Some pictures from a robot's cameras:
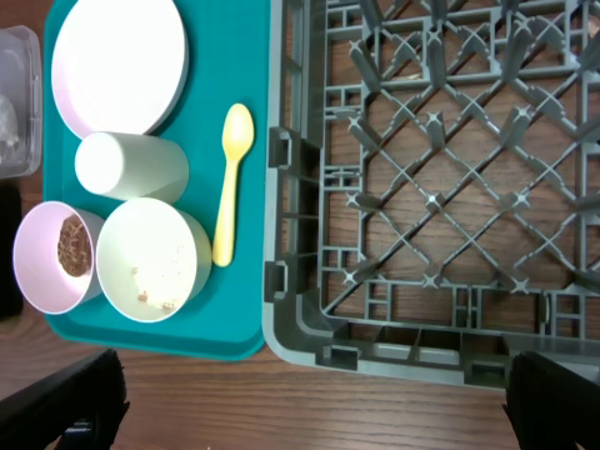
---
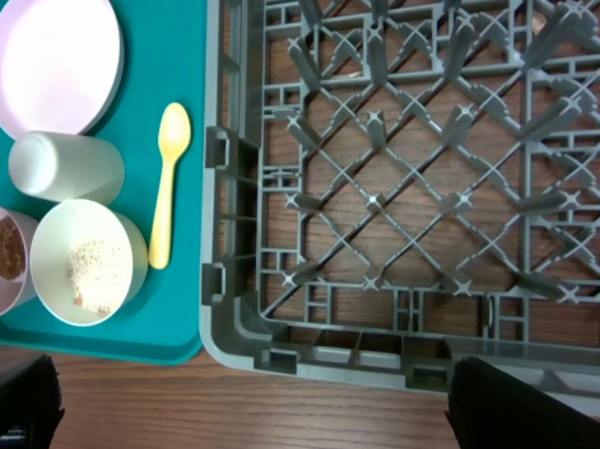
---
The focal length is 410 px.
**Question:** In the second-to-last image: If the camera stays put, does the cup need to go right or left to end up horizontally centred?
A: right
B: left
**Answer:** A

